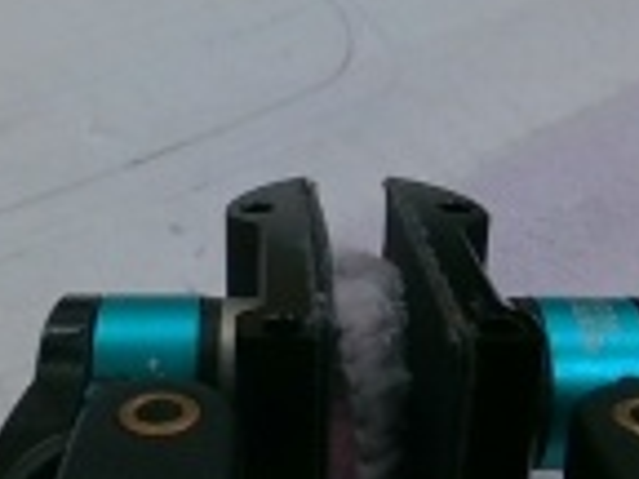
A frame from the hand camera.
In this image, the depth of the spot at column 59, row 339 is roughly 3.2 inches.
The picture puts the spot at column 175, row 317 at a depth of 3.3 inches.
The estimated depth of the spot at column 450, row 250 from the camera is 3.7 inches.
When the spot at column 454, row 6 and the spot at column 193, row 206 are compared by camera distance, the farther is the spot at column 454, row 6.
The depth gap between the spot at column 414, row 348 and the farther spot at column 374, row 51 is 5.6 inches.
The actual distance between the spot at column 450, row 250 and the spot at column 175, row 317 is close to 1.1 inches.
